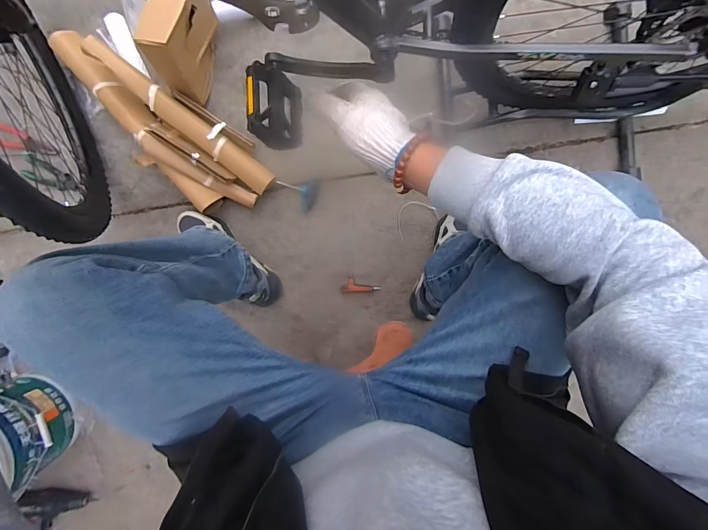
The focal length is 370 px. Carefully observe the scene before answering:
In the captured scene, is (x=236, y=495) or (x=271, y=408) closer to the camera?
(x=236, y=495)

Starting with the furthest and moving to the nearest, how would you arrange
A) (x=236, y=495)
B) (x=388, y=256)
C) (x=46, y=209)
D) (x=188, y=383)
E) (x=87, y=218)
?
(x=388, y=256), (x=87, y=218), (x=46, y=209), (x=188, y=383), (x=236, y=495)

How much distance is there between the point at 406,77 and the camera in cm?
89.9

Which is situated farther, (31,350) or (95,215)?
(95,215)

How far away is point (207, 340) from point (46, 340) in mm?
154

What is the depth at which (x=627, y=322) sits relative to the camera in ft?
0.880

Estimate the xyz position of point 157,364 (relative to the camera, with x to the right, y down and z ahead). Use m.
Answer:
(-0.225, 0.114, 0.421)

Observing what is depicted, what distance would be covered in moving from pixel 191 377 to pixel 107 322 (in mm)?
112

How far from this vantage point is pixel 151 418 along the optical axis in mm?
438

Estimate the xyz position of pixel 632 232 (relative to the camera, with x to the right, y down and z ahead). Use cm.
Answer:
(22.5, -2.6, 29.7)

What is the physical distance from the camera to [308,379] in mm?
522

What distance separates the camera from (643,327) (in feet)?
0.862

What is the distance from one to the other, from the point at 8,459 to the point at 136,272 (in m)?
0.660

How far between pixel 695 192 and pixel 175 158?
3.782 ft

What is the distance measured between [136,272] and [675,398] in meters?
0.525

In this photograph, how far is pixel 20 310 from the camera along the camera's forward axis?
37.1cm

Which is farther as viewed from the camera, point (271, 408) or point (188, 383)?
point (271, 408)

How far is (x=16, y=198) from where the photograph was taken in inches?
18.41

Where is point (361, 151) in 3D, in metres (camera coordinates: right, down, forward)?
(0.008, -0.125, 0.406)

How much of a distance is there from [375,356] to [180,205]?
1.981 ft

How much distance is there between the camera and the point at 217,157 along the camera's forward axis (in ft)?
2.719

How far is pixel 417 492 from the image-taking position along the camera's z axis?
0.852ft

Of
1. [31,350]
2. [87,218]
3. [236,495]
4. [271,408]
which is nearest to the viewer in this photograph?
[236,495]
